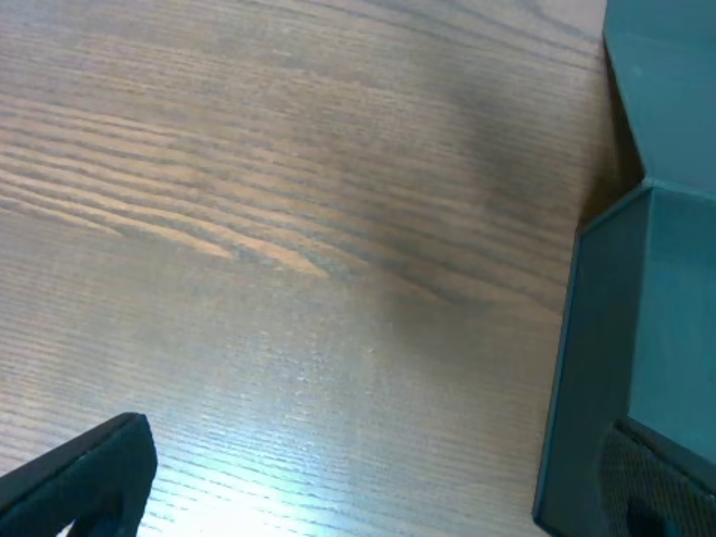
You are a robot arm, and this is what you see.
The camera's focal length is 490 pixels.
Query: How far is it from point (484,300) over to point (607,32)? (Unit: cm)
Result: Just about 23.0 cm.
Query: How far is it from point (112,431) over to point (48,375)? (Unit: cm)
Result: Just about 25.5 cm.
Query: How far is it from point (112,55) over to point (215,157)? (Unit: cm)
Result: Just about 11.2 cm.
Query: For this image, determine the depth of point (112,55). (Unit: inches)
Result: Point (112,55) sits about 13.7 in away.
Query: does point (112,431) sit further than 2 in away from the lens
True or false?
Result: true
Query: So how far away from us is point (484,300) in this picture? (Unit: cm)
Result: It's 30.4 cm away.
